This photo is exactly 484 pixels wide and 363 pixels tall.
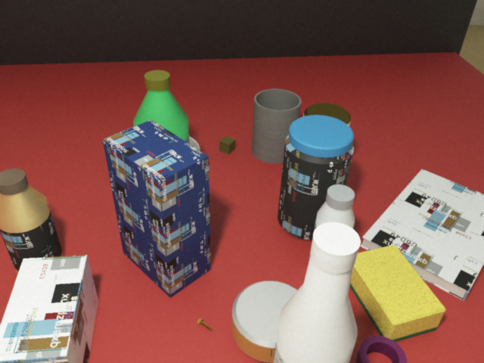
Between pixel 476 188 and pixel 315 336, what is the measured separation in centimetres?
51.4

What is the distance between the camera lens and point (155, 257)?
51.9 centimetres

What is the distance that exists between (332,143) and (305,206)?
0.300 ft

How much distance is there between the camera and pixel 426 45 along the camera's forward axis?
3.740 feet

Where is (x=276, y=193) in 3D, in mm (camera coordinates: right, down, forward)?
(52, 19, 697)

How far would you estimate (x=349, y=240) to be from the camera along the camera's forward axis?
297mm

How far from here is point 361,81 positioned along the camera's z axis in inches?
39.92

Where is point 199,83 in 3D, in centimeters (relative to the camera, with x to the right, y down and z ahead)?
(-9.1, -20.8, 98.1)

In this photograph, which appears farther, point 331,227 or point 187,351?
point 187,351

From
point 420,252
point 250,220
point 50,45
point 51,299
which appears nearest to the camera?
point 51,299

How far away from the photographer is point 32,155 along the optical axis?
0.757 metres

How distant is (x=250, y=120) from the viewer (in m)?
0.866

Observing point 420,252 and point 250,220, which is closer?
point 420,252

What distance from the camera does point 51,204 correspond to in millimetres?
663

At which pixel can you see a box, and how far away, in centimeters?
(161, 203), 45.1 centimeters

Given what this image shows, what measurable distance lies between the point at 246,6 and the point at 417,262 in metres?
0.692

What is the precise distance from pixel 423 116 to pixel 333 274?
69.5 cm

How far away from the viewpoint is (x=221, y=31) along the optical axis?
1.046m
